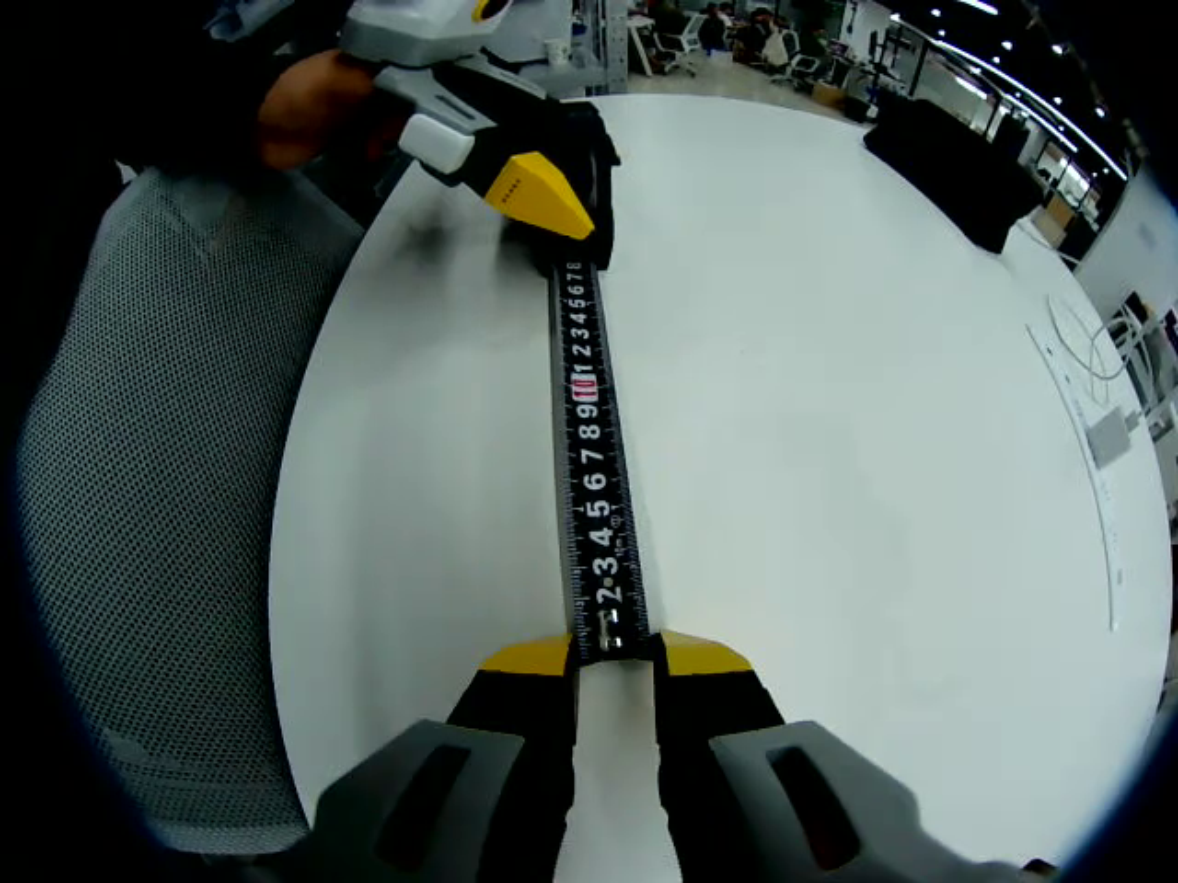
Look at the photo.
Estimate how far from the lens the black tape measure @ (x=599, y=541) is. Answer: 12.6 cm from the camera.
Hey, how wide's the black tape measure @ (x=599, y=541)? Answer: roughly 2.4 cm
